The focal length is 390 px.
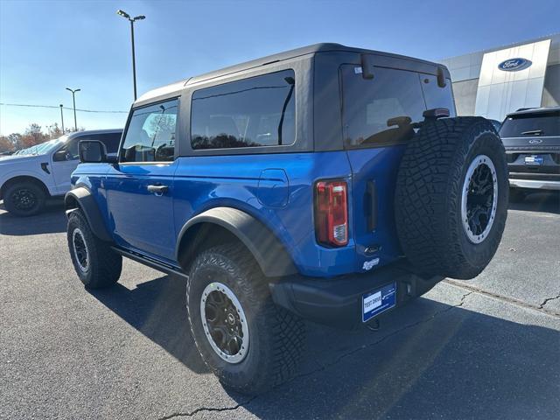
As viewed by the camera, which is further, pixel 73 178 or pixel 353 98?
pixel 73 178

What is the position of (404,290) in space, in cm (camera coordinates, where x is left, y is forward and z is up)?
(-72, 227, -47)

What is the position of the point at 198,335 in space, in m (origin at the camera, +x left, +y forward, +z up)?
(0.55, 2.61, -0.84)

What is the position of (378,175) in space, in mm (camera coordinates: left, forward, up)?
(-543, 2152, 191)

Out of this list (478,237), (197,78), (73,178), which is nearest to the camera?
(478,237)

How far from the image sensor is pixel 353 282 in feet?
6.76

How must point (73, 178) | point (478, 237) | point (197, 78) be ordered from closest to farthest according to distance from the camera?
point (478, 237) → point (197, 78) → point (73, 178)

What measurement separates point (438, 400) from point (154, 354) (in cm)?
194

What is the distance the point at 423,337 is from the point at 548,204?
21.8 feet

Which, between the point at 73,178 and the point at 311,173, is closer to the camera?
the point at 311,173

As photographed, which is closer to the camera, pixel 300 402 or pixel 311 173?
pixel 311 173

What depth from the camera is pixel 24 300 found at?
399 centimetres

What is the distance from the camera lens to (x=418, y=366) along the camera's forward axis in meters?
2.62

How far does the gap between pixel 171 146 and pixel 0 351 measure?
2.05 m

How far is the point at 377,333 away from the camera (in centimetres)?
310

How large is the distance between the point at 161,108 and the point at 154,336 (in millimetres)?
1861

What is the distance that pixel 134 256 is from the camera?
354cm

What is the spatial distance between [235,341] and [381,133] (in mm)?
1529

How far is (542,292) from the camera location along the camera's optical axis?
368cm

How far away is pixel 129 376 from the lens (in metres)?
2.60

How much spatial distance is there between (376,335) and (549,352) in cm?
117

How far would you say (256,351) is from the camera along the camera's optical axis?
220 centimetres

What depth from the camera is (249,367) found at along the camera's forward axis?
2.26 m
